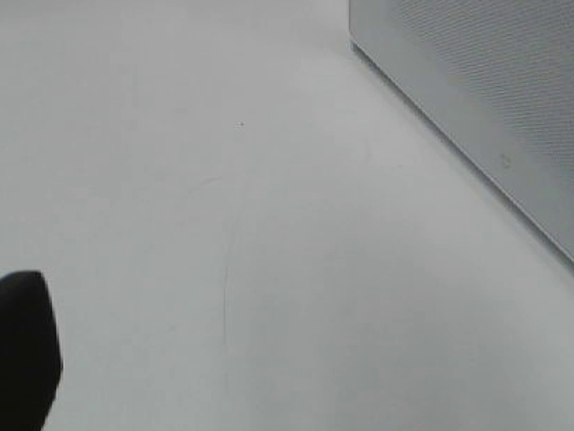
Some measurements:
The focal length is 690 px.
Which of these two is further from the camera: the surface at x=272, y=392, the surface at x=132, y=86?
The surface at x=132, y=86.
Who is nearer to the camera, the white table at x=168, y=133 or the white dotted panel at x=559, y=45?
The white dotted panel.
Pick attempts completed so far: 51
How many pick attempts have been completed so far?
51 pick attempts have been completed so far.
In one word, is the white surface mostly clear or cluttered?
Clear
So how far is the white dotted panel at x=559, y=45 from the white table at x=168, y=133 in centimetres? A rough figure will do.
28 centimeters.
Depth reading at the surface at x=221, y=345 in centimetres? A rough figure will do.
40 centimeters.
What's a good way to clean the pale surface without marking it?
Wipe gently with a soft cloth.
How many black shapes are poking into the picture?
There is one black shape poking in.
